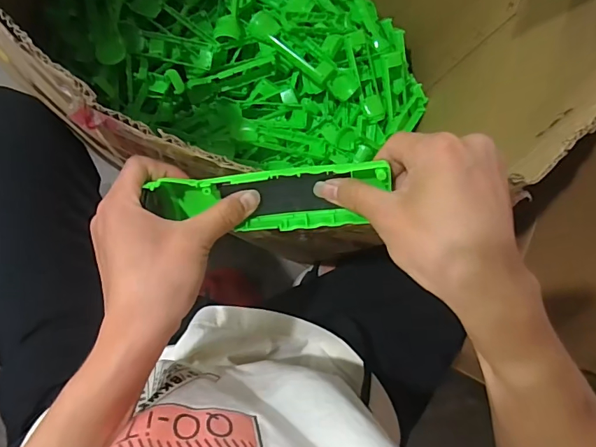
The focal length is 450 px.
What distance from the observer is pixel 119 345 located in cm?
25.8

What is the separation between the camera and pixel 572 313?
0.486 meters

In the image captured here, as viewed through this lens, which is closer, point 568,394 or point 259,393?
point 568,394

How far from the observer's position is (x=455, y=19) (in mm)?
785

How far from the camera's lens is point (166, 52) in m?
0.748

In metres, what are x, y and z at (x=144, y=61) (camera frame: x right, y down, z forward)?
(-0.253, -0.267, 0.733)

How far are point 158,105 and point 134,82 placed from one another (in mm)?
56

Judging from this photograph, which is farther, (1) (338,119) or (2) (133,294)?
(1) (338,119)

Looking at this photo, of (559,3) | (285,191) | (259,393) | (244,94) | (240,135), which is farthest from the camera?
(244,94)

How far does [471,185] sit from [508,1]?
582 millimetres

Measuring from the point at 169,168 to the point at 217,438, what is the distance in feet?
0.585

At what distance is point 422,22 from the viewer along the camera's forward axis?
33.23 inches

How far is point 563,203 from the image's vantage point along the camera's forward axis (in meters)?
0.586

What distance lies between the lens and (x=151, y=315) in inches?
10.29

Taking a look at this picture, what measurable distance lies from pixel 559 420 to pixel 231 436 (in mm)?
190

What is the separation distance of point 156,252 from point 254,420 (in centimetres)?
12.9

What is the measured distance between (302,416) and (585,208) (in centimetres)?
43.8

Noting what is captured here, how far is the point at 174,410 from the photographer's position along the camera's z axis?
0.932 ft

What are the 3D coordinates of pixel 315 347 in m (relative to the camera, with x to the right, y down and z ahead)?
(0.018, 0.132, 0.483)

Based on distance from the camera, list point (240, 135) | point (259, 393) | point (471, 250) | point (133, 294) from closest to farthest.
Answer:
point (471, 250)
point (133, 294)
point (259, 393)
point (240, 135)

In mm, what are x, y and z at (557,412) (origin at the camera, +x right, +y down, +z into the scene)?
(145, 106, 258)

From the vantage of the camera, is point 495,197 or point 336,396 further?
point 336,396

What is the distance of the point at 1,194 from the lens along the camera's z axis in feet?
1.568
